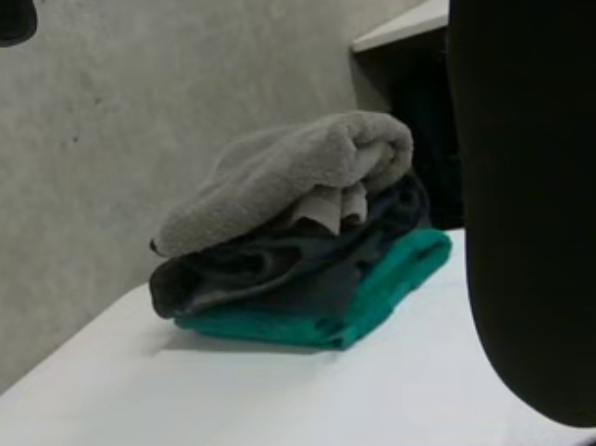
Identify whichever of the spot at 430,125 and the spot at 41,244 lies farther from the camera.
Options: the spot at 41,244 | the spot at 430,125
the spot at 430,125
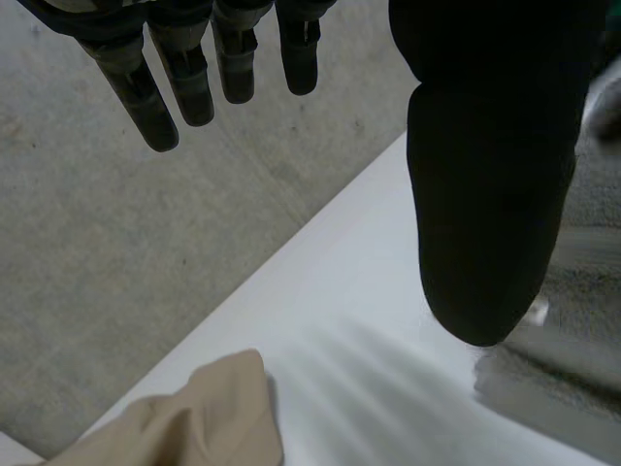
Identify whichever of the spot at 351,335 and the spot at 78,219 lies farther from the camera.
Options: the spot at 78,219 | the spot at 351,335
the spot at 78,219
